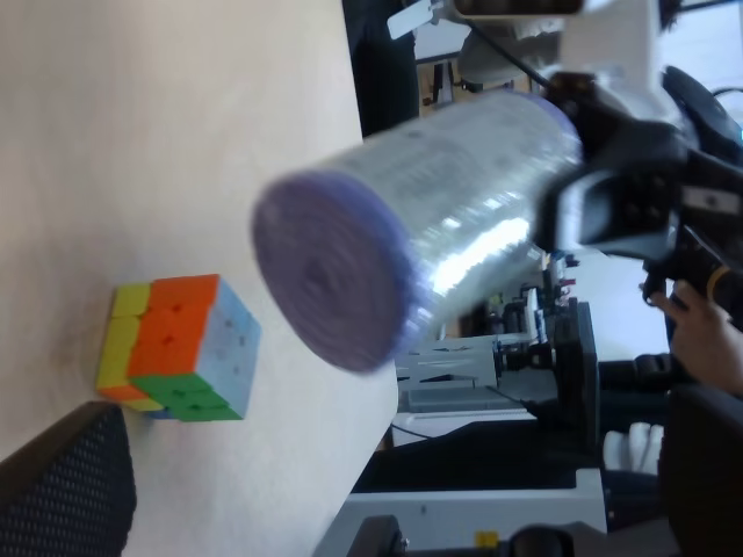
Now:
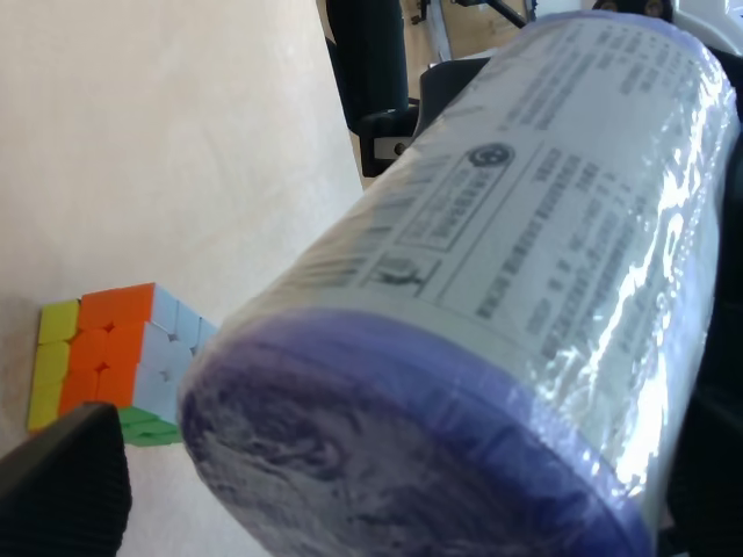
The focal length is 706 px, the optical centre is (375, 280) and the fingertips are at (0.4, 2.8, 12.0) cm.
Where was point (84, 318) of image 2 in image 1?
[154, 299]
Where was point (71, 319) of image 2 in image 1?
[143, 299]
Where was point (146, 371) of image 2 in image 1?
[206, 348]
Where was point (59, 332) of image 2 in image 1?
[131, 308]
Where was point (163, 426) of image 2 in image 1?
[212, 399]
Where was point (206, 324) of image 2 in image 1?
[254, 322]
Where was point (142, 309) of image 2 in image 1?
[207, 294]
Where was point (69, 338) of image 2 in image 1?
[139, 314]
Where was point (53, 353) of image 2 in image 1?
[125, 325]
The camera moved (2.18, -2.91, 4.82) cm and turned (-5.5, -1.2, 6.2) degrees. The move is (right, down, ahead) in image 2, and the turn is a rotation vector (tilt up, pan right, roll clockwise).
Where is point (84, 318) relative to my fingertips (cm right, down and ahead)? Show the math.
In image 1: (154, 299)
Lens distortion: small
Corrected for the turn = (154, 299) rotated by (5.5, 1.2, -6.2) degrees = (170, 254)
Parallax in x = 170 - 84 = 86 px
Pixels from centre = 170 - 375 = -205 px
Depth = (focal length × move right - pixels from centre × move ahead) / parallax = (706 × 2.18 - (-205) × 4.82) / 86 = (1539.08 - (-988.1)) / 86 = 2527.18 / 86 = 29.4 cm
Right of the camera = (x - centre x) × depth / focal length = (84 - 375) × 29.4 / 706 = -12.1 cm
Down from the camera = (y - centre y) × depth / focal length = (318 - 280) × 29.4 / 706 = 1.6 cm
Offset = (right, down, depth) - fingertips = (-12.1, 1.6, 29.4) - (0.4, 2.8, 12.0) = (-12.5, -1.2, 17.4) cm
If I closed now, would that point be between the fingertips? no
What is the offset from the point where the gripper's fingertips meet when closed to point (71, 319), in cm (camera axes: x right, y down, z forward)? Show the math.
In image 1: (143, 299)
Lens distortion: small
Corrected for the turn = (143, 299) rotated by (5.5, 1.2, -6.2) degrees = (159, 255)
Parallax in x = 159 - 71 = 88 px
Pixels from centre = 159 - 375 = -216 px
Depth = (focal length × move right - pixels from centre × move ahead) / parallax = (706 × 2.18 - (-216) × 4.82) / 88 = (1539.08 - (-1041.12)) / 88 = 2580.2 / 88 = 29.3 cm
Right of the camera = (x - centre x) × depth / focal length = (71 - 375) × 29.3 / 706 = -12.6 cm
Down from the camera = (y - centre y) × depth / focal length = (319 - 280) × 29.3 / 706 = 1.6 cm
Offset = (right, down, depth) - fingertips = (-12.6, 1.6, 29.3) - (0.4, 2.8, 12.0) = (-13.0, -1.2, 17.3) cm
If I closed now, would that point be between the fingertips? no
